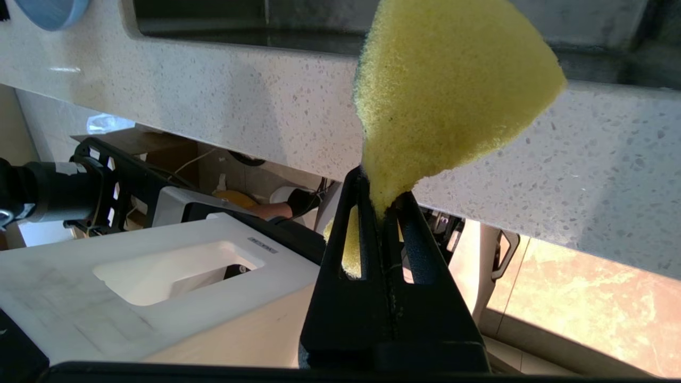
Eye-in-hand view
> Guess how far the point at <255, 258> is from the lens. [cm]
Approx. 35.7 centimeters
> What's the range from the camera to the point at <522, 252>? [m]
Approx. 1.110 meters
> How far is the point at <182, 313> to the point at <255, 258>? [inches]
Approx. 4.9 inches
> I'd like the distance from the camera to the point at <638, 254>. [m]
Approx. 0.200 meters
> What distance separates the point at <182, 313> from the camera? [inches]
Approx. 9.3 inches
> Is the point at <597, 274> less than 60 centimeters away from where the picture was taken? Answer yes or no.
No
